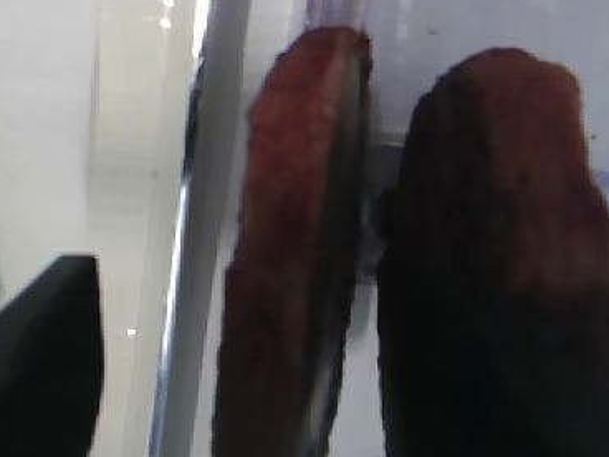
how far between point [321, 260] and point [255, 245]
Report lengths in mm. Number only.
11
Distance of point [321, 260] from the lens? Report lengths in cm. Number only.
11.7
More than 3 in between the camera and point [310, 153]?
Yep
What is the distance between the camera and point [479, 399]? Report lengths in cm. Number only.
9.1
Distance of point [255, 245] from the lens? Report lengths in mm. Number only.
111
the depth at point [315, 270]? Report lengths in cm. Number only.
11.3
